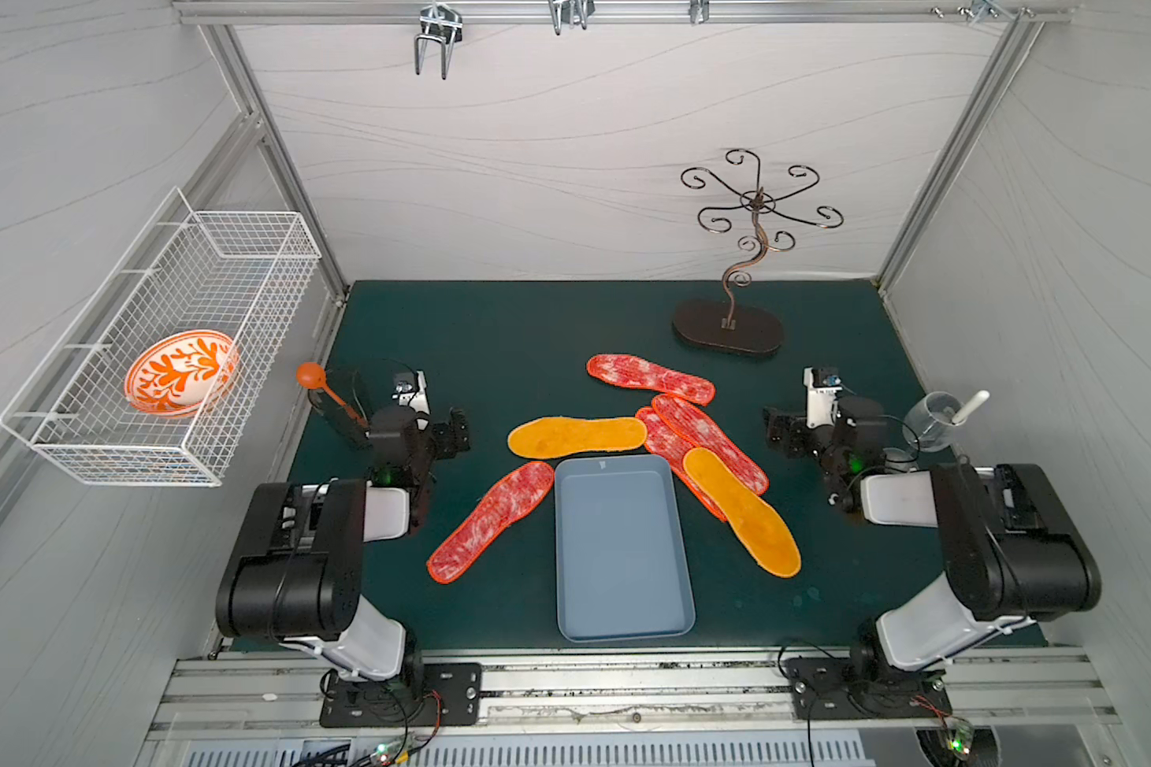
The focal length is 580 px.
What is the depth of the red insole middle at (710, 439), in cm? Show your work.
Endpoints: (652, 396), (769, 482)
True size ~ 24.3 cm
Size in pixels = sqrt((769 - 652)**2 + (482 - 396)**2) = 145 px
Distance from the camera = focal length * true size / size in pixels = 580 * 24.3 / 145 = 97.2 cm
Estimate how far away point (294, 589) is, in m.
0.451
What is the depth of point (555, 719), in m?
0.741
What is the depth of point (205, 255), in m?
0.798
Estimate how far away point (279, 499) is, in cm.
50.4
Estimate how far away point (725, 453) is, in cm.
98.3
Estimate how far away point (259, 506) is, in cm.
50.0
